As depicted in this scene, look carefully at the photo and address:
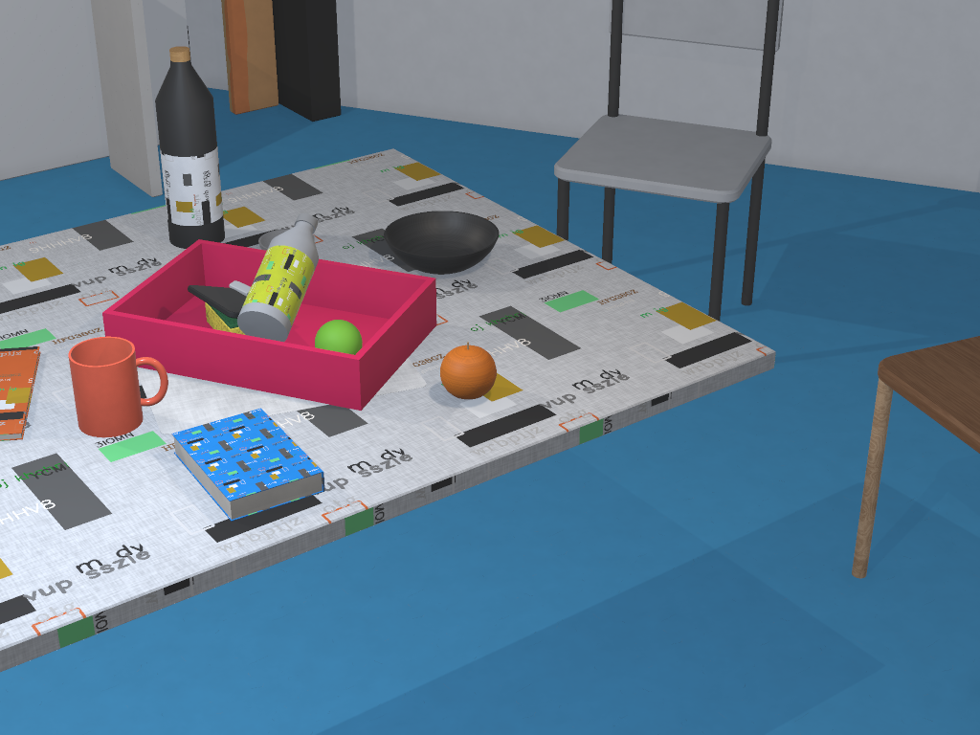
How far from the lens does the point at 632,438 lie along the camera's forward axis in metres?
3.449

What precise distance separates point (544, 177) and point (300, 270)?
279.2 centimetres

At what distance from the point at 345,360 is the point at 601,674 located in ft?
3.290

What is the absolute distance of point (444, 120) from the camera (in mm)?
5263

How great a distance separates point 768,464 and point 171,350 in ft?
5.388

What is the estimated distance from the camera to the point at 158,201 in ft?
15.201

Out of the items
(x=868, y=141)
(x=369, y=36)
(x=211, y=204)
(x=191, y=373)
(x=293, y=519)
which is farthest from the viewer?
(x=369, y=36)

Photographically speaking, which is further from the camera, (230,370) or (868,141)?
(868,141)

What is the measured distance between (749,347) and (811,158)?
281.5 centimetres

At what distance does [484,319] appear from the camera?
2260mm

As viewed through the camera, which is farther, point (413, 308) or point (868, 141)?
point (868, 141)

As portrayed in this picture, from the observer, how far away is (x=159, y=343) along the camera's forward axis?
6.879 ft

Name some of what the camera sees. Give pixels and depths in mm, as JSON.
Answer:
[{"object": "bottle", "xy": [280, 282], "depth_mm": 2062}, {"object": "mug", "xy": [110, 386], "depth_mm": 1936}]

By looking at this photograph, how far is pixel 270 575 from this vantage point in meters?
3.001

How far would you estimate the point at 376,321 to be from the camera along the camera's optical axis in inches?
88.48

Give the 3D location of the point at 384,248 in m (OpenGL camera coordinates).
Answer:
(-0.168, 0.189, -2.478)

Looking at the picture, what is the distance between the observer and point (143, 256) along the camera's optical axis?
2450mm

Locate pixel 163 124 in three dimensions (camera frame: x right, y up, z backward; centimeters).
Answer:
(-49.9, 37.0, -238.5)
